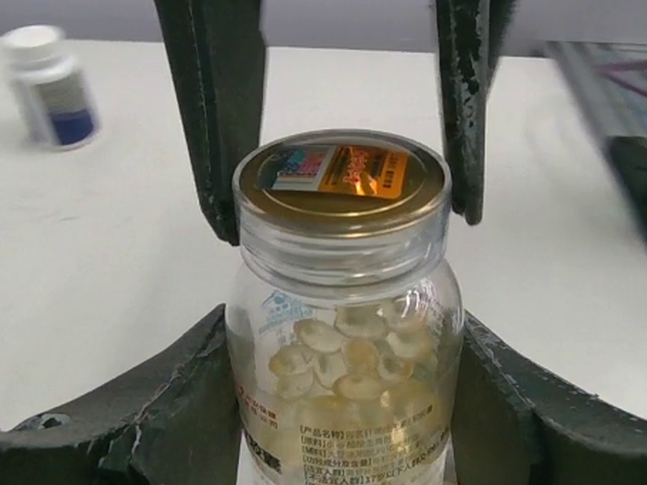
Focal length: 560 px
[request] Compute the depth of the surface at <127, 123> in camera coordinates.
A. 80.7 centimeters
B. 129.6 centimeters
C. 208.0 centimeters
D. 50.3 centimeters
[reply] D
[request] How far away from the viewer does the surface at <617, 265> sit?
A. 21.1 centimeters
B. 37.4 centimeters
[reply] B
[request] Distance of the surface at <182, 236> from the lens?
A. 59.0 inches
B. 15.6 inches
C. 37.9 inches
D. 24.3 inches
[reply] B
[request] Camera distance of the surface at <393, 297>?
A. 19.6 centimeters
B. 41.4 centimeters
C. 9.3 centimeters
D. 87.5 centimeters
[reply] C
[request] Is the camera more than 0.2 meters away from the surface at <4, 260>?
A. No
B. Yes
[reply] B
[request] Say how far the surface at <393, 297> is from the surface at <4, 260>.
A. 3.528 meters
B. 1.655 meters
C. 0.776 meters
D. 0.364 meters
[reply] D
